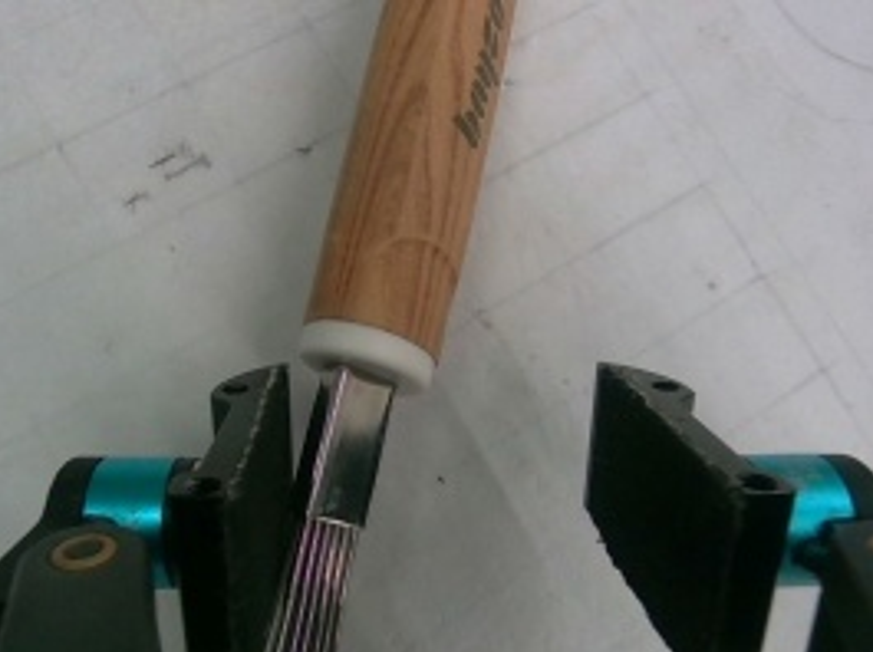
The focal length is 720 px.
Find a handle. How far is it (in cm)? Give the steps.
Location: (413, 159)
Opposite edges: (345, 168), (477, 200)
Size in the image = √((477 − 345)² + (200 − 168)²) = 136 px
True size ≈ 2.0 cm
Depth = focal length × true size ÷ size in the image = 720 × 2.0 ÷ 136 = 10.6 cm
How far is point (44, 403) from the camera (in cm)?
11.1
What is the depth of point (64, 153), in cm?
11.6
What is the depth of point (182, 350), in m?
0.114
